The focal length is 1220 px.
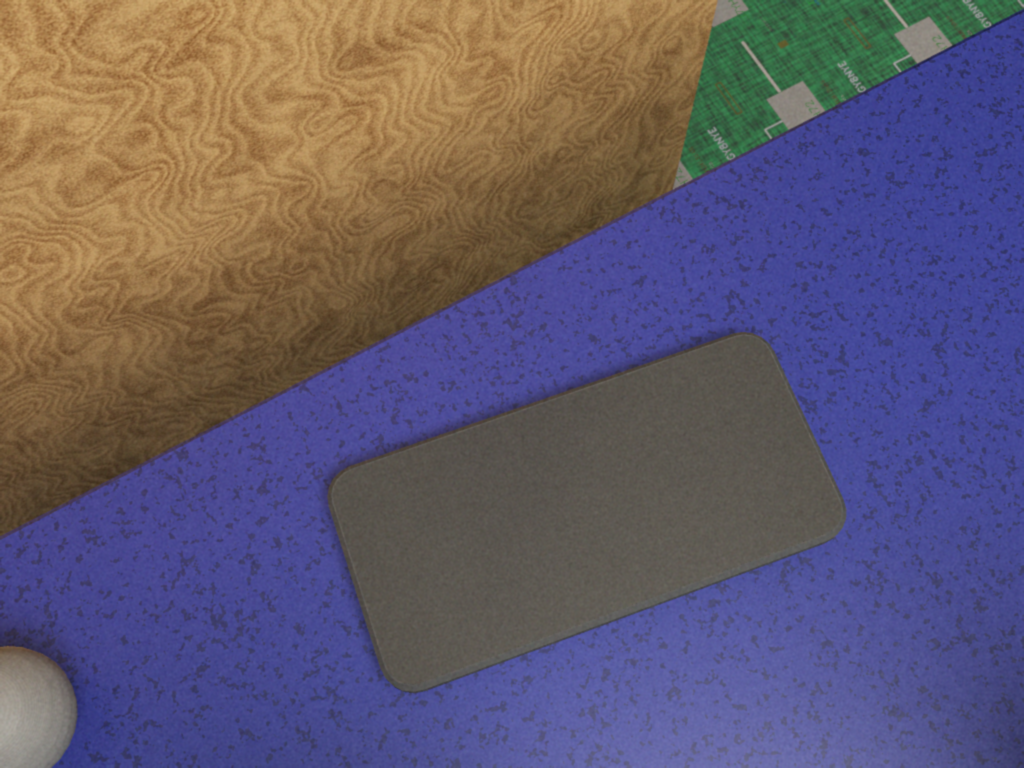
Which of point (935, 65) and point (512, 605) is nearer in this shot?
point (512, 605)

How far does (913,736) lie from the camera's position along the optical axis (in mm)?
365

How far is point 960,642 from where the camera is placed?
37.5 centimetres

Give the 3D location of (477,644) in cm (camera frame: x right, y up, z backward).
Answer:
(-1.0, -7.8, -36.7)

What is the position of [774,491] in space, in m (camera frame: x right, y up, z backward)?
(0.082, -0.034, -0.383)

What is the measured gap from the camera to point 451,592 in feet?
1.223

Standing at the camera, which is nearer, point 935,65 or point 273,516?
point 273,516

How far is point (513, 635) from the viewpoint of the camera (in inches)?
14.50

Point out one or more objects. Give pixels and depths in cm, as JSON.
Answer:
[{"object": "phone", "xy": [581, 510], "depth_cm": 38.1}]

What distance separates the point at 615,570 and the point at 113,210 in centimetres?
34.2

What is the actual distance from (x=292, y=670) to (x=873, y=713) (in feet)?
0.579

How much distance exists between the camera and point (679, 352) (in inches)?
15.76

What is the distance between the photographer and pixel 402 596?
1.222 ft

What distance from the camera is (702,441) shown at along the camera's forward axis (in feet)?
1.275

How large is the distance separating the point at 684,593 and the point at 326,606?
0.111m

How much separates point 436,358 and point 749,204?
0.122 metres

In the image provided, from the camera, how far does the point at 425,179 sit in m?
0.722

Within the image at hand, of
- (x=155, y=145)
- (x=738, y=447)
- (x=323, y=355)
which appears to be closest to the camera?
(x=738, y=447)
